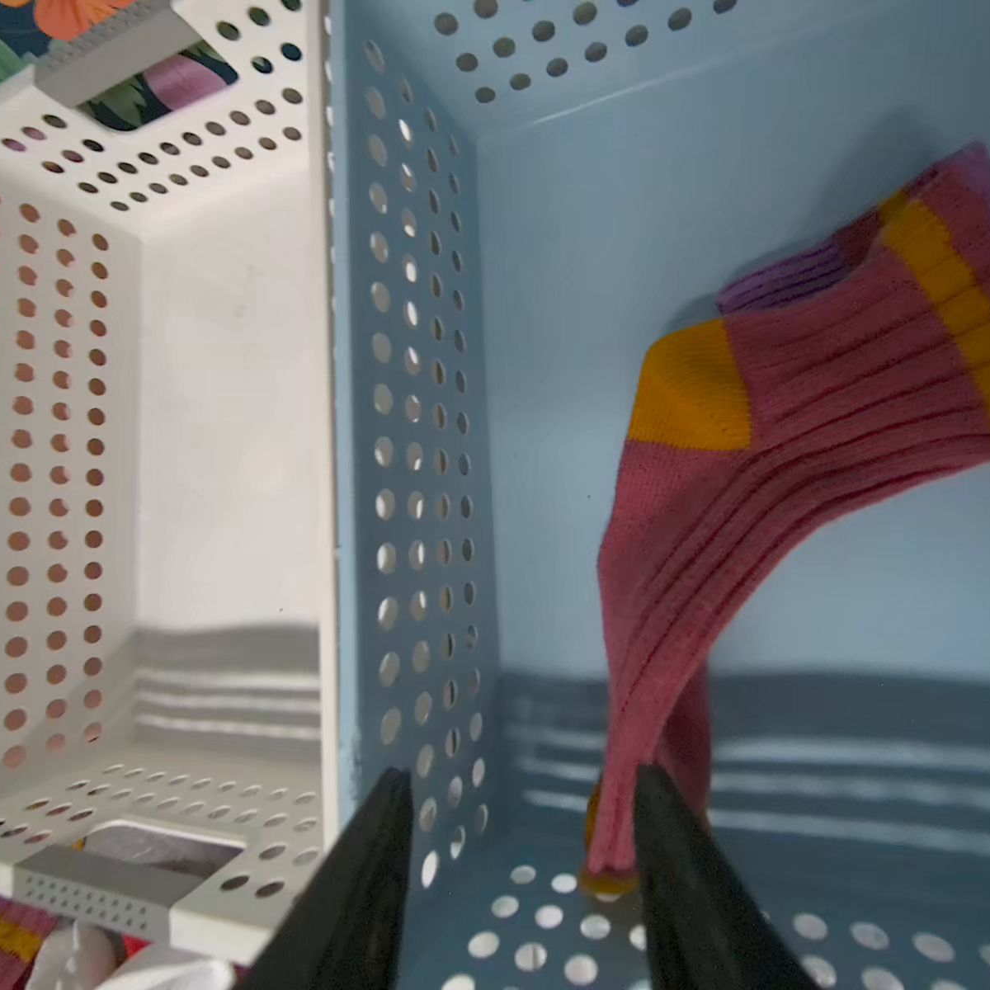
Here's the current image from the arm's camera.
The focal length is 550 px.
Along the gripper's own axes, the mustard-toed maroon sock at (890, 362) is offset from the fingertips by 108 mm to the right, 45 mm up and 95 mm forward.
